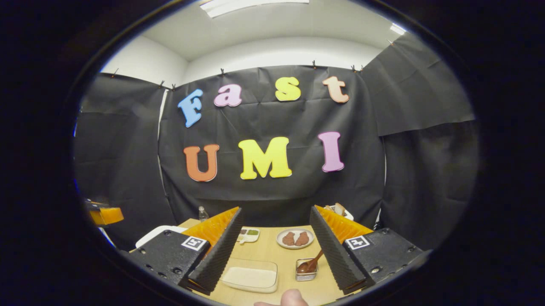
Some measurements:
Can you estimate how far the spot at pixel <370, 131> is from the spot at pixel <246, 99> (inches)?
41.8 in.
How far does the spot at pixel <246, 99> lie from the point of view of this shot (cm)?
100.4 cm.
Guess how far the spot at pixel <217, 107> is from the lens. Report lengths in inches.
38.7 in.
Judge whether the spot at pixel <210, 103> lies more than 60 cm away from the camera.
Yes.
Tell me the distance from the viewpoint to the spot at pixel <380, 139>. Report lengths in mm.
883 mm.
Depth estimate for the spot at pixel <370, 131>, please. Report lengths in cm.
91.0 cm.
